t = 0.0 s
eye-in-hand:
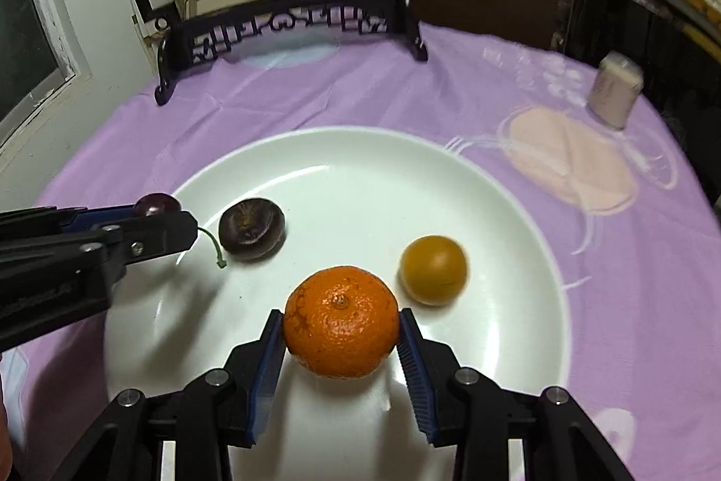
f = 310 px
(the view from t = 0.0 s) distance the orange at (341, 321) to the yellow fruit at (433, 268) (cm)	6.5
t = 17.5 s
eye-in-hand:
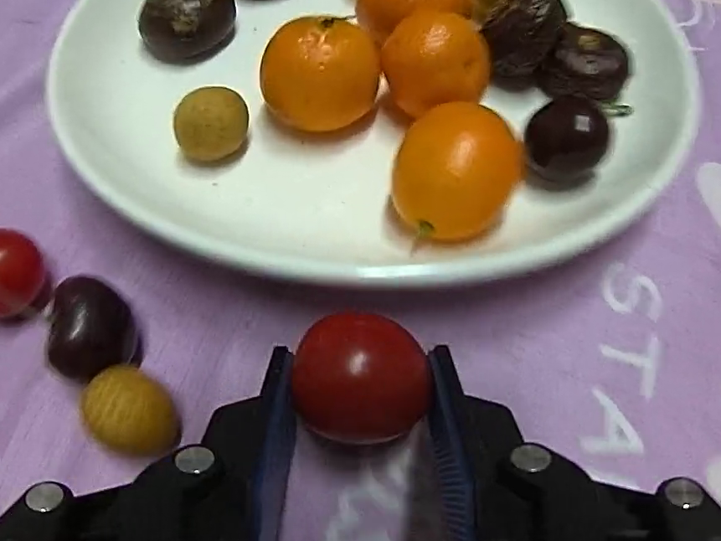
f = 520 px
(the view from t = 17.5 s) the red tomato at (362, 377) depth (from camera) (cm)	10.2
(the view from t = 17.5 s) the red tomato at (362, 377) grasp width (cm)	2.9
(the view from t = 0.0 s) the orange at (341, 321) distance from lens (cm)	10.1
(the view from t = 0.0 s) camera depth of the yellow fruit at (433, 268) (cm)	14.7
